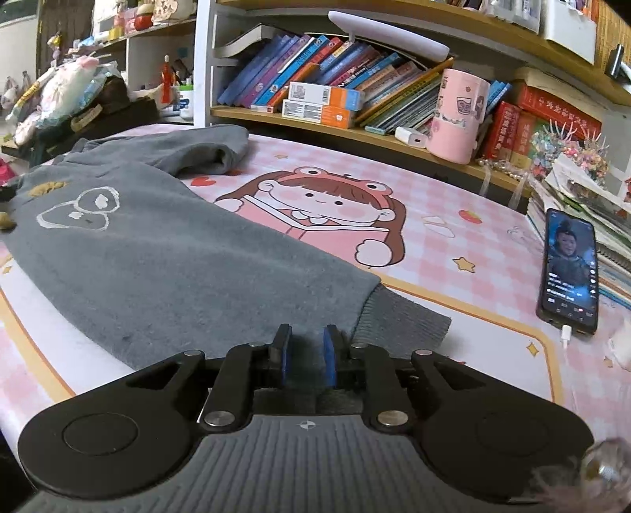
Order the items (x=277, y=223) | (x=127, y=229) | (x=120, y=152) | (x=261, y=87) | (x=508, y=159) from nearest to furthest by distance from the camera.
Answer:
1. (x=127, y=229)
2. (x=277, y=223)
3. (x=120, y=152)
4. (x=508, y=159)
5. (x=261, y=87)

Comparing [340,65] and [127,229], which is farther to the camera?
[340,65]

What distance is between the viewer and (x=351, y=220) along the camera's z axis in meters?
0.305

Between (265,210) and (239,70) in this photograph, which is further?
(239,70)

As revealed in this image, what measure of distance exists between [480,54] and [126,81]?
1027mm

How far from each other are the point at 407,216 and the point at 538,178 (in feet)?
1.081

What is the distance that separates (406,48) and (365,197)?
33.3 cm

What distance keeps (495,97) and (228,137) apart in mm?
508

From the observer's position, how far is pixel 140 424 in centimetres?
4.9

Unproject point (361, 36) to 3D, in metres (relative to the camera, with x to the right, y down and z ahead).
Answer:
(0.109, -0.435, 0.435)

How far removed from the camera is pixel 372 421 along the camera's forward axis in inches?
2.16

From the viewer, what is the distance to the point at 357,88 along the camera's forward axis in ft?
1.729

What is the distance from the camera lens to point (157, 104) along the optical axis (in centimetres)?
72.7

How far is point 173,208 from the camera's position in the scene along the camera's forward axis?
0.828 feet

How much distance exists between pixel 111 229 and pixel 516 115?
0.695 metres

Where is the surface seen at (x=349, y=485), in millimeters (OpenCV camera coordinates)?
(7, 37, 38)

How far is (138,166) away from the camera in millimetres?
308

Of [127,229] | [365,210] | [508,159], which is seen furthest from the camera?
[508,159]

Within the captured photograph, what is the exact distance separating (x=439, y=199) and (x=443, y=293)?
0.224 m

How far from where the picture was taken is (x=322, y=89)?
1.656 ft

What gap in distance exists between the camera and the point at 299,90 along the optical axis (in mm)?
521

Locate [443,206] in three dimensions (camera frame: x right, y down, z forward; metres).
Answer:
(0.193, -0.077, 0.374)

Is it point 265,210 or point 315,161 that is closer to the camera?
point 265,210
